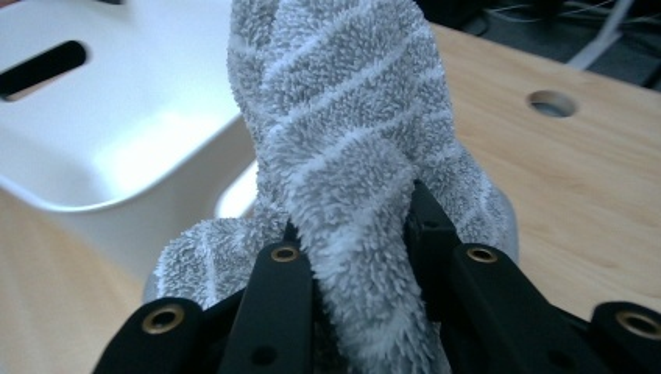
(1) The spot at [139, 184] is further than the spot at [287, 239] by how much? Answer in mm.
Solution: That's about 250mm.
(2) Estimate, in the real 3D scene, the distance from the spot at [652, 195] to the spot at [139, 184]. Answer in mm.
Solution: About 466mm, straight-line.
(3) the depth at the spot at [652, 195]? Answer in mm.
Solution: 286mm or so.
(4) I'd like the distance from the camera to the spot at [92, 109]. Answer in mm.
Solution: 339mm from the camera.
